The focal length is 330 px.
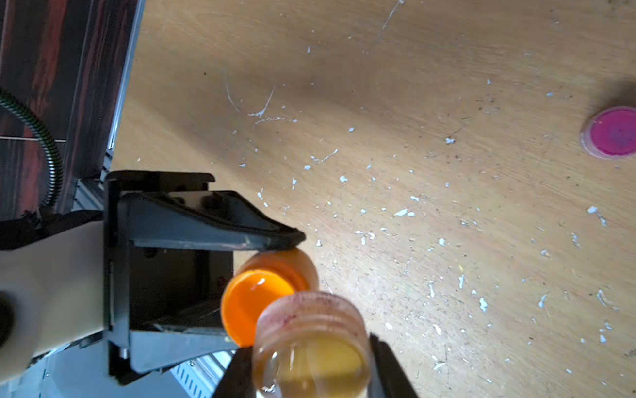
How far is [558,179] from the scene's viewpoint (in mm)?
274

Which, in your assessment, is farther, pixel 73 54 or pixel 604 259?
pixel 73 54

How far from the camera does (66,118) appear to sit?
2.009 feet

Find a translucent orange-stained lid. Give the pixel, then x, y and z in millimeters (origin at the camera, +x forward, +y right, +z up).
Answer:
(310, 352), at (82, -2, -35)

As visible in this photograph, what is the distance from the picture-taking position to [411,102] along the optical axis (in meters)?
0.32

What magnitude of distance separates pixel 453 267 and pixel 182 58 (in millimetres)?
460

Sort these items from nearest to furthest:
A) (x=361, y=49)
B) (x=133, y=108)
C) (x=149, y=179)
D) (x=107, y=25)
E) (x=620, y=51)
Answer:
1. (x=149, y=179)
2. (x=620, y=51)
3. (x=361, y=49)
4. (x=133, y=108)
5. (x=107, y=25)

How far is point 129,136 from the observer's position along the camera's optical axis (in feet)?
1.87

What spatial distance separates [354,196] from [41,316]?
287 mm

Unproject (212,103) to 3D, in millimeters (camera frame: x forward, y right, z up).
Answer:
(459, -154, 131)

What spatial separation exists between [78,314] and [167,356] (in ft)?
0.15

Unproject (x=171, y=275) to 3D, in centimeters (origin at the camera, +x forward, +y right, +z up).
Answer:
(17.3, -7.9, -3.8)

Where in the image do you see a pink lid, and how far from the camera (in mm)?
(616, 138), 228 mm

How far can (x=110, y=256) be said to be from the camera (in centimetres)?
16.3

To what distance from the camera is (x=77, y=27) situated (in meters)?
0.56

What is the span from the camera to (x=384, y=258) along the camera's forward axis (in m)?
0.35

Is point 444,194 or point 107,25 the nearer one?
point 444,194

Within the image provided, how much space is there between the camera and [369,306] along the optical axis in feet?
1.20

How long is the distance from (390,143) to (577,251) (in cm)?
17.2
